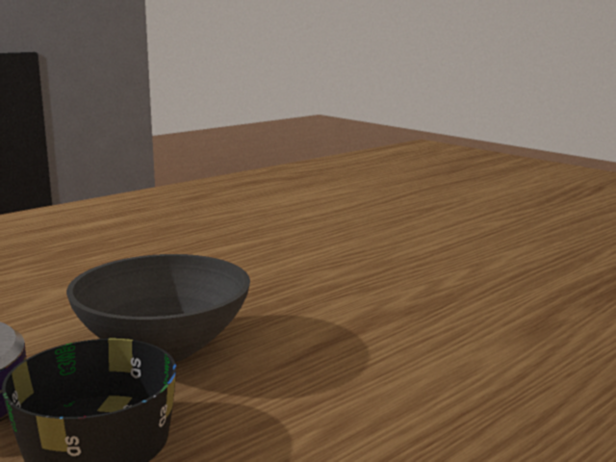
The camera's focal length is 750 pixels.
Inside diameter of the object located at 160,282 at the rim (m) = 0.103
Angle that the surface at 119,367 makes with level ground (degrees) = 82
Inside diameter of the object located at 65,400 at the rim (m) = 0.079
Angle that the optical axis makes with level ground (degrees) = 17
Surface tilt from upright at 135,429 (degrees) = 8
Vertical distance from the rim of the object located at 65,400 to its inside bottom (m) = 0.032
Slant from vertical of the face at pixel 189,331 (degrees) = 28
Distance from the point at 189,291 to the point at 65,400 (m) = 0.126
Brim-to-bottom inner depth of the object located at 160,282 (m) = 0.039
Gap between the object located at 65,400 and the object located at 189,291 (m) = 0.008
